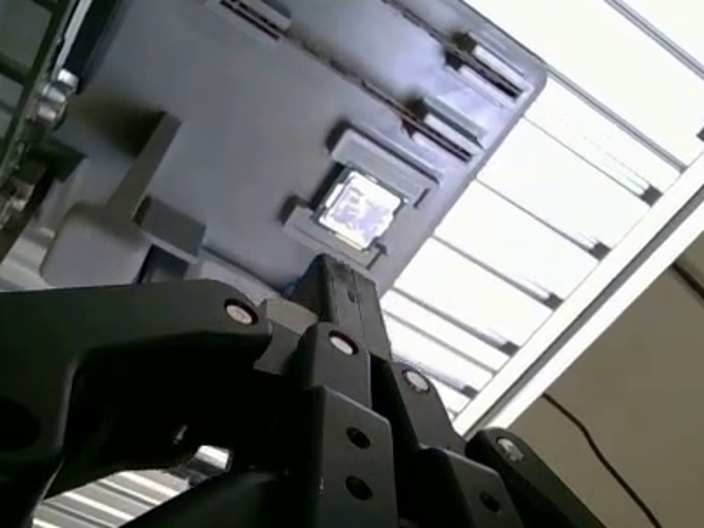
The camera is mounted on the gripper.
Of pixel x=196, y=0 and pixel x=608, y=444, the one sitting further away is pixel x=608, y=444.
Pixel x=420, y=245 appears at a camera distance of 0.386 meters.
Pixel x=418, y=177 is at a depth of 0.357 meters.
The camera sees pixel x=503, y=34 at a depth of 0.339 meters.
The image puts pixel x=212, y=191 at a depth of 0.363 meters.
The camera is separated from pixel x=566, y=193 by 0.385 meters.
